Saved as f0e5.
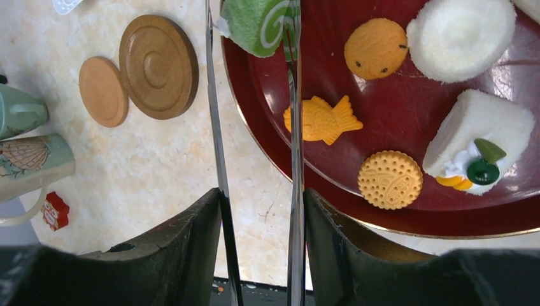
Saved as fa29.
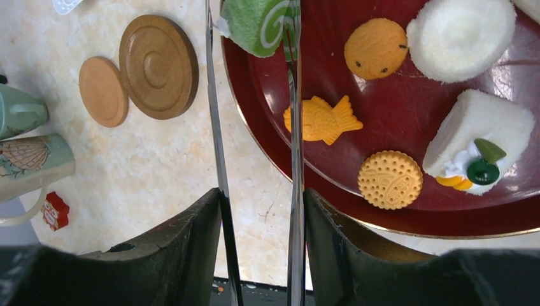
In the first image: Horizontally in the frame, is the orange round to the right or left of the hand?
right
